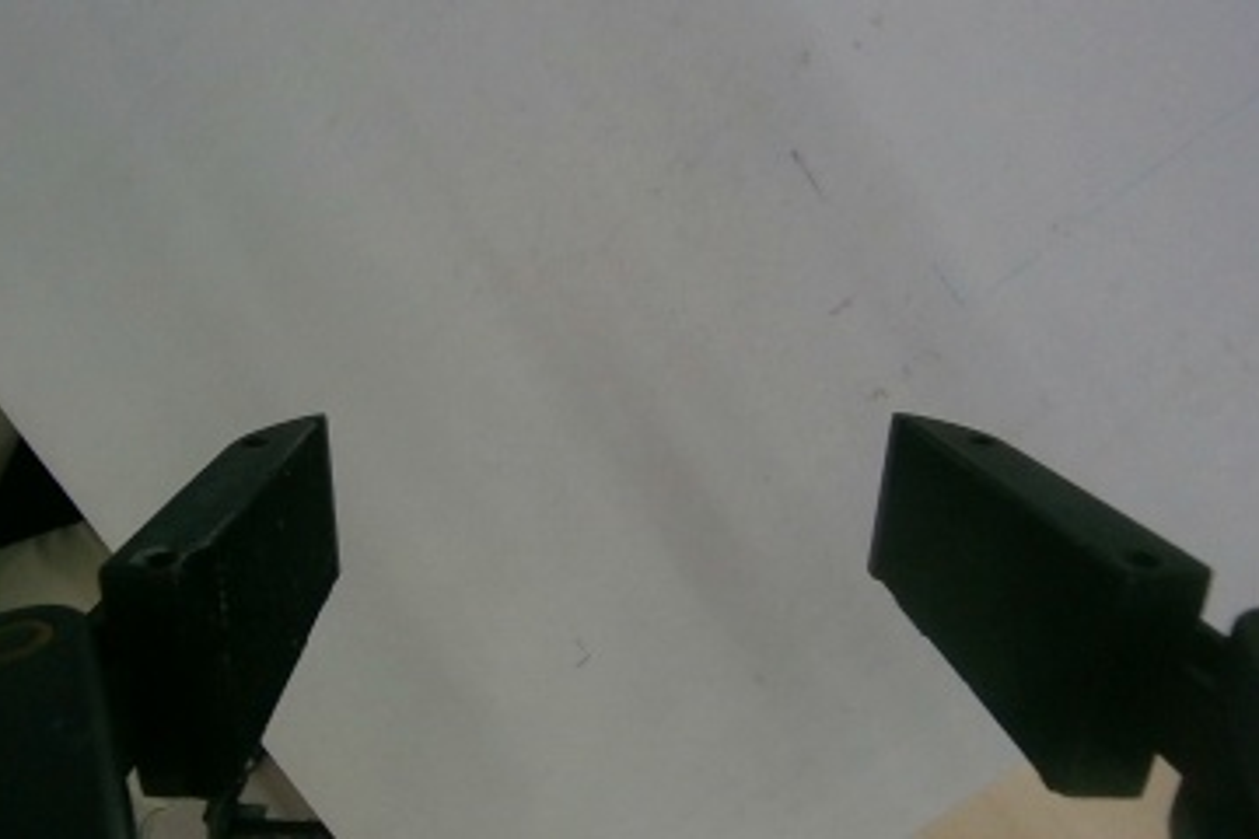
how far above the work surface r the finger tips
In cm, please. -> ~10.8cm
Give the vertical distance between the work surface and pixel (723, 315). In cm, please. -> ~0.0cm
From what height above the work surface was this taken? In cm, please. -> ~21.9cm
